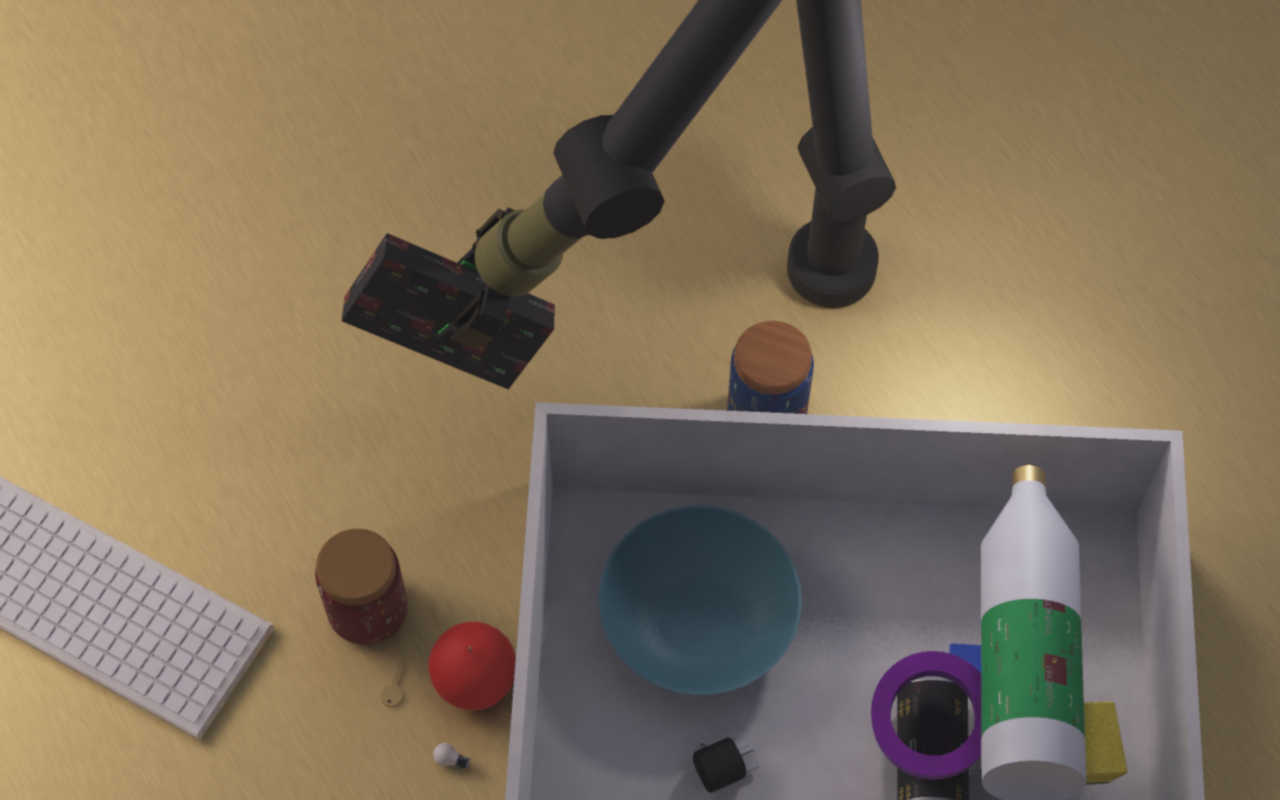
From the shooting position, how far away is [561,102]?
254.5 centimetres

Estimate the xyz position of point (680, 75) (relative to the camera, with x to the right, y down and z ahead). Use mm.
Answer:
(33, -263, 1908)

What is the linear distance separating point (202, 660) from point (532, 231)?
21.61 inches

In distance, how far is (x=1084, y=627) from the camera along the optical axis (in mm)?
2271

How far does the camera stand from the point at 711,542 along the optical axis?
2.29 m

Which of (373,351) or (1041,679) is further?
(373,351)

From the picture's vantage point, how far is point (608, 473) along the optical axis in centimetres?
230.0

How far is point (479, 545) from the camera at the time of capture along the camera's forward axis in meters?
2.31

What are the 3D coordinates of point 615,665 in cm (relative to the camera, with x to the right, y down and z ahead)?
(-2.3, 25.4, 225.3)

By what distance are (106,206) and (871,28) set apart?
84.9cm

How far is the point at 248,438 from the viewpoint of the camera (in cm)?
236.4

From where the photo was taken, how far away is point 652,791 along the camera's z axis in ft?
7.21

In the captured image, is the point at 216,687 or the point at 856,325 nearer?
the point at 216,687

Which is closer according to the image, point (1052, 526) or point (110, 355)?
point (1052, 526)

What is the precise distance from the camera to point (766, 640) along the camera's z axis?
224.5 centimetres

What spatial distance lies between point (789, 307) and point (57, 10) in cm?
88.1

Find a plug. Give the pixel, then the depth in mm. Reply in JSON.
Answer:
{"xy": [723, 763], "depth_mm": 2171}

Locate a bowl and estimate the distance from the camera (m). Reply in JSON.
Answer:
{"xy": [700, 600], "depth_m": 2.279}

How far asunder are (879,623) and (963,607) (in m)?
0.08
